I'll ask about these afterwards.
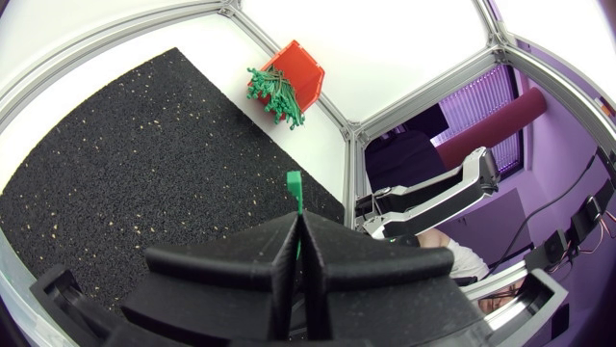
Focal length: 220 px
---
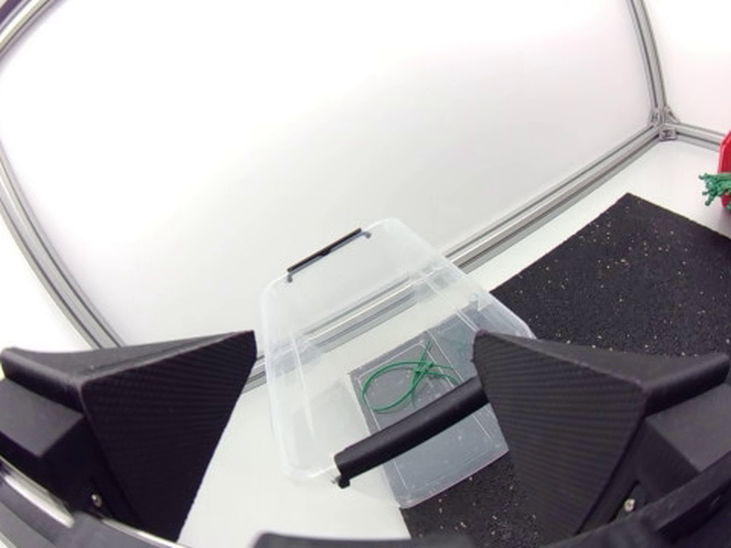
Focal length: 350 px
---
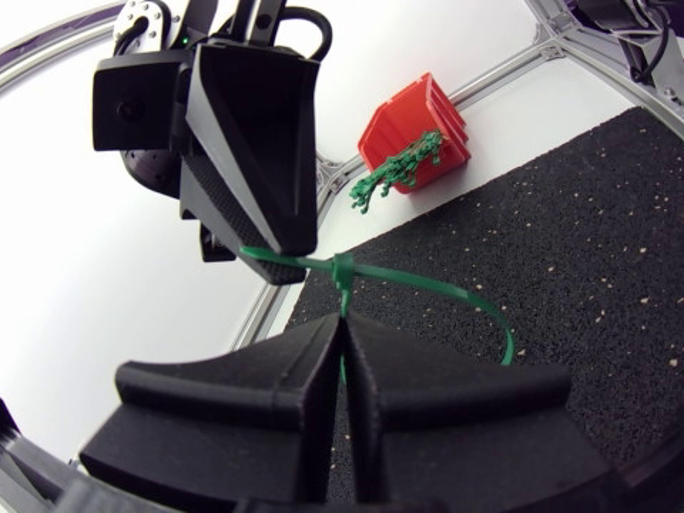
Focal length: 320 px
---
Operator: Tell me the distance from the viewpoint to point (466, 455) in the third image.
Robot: I'd estimate 3.2 centimetres.
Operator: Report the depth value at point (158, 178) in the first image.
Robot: 25.7 centimetres, roughly.
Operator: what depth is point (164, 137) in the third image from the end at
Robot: Point (164, 137) in the third image from the end sits about 28.9 centimetres away.
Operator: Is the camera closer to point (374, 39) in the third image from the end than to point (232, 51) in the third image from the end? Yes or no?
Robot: No
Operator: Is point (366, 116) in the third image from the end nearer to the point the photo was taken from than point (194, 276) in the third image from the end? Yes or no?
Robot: No
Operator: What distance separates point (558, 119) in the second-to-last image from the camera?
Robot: The depth is 55.0 centimetres.
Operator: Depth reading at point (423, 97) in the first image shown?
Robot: About 70.2 centimetres from the camera.
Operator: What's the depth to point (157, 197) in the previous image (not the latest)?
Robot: Somewhere near 43.6 centimetres.
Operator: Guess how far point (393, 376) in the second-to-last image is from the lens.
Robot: I'd estimate 45.1 centimetres.
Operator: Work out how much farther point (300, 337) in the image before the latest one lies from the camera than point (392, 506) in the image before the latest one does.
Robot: Looks like 11.7 centimetres.
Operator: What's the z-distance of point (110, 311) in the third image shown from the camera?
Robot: It's 42.3 centimetres away.
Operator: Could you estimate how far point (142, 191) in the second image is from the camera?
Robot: 42.5 centimetres or so.
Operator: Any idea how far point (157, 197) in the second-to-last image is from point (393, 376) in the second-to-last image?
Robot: 42.7 centimetres or so.
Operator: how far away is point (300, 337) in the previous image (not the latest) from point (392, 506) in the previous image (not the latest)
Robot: Looks like 23.6 centimetres.
